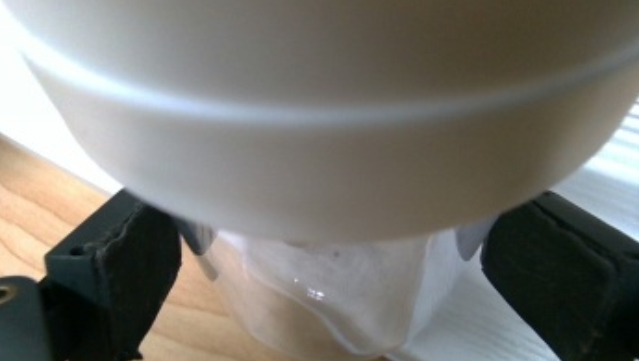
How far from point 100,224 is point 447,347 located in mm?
97

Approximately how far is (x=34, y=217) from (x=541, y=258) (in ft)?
0.612

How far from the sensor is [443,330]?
0.391 feet

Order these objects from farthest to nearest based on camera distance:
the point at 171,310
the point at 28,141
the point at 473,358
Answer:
the point at 28,141 > the point at 171,310 > the point at 473,358

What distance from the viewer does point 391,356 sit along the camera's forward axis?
12.5 cm

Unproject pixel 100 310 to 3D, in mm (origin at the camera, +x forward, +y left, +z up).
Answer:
(66, 37, -22)

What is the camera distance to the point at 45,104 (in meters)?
0.187

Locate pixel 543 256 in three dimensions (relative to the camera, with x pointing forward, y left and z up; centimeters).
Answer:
(7.7, -4.2, -1.4)

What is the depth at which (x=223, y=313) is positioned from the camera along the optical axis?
5.48 inches

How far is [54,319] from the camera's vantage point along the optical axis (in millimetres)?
61

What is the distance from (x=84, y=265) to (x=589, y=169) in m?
0.168

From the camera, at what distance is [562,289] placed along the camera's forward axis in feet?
0.242

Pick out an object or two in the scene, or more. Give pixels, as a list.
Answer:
- jar [343, 306]

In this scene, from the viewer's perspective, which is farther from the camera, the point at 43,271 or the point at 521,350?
the point at 43,271

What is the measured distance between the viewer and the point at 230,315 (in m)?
0.138

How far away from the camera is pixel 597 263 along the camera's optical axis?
0.221ft

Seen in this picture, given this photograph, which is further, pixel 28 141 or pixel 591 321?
pixel 28 141

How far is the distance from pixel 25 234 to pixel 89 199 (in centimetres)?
2.8
